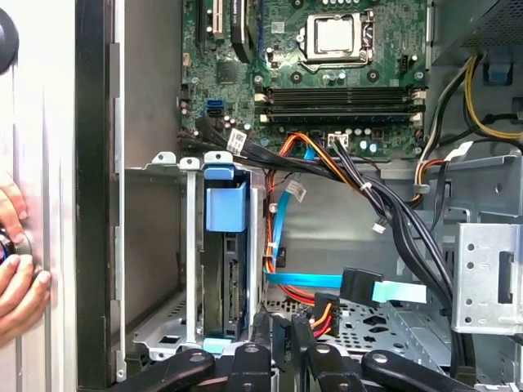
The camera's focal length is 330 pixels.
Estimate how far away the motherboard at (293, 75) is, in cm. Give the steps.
True size ≈ 24.0 cm
Endpoints: (183, 73), (424, 79)
Size in pixels = sqrt((424 - 183)^2 + (79 - 73)^2) = 241 px
Depth = focal length * true size / size in pixels = 330 * 24.0 / 241 = 32.9 cm
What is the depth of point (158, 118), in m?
0.29
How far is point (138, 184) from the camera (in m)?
0.26
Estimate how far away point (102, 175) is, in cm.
18.6
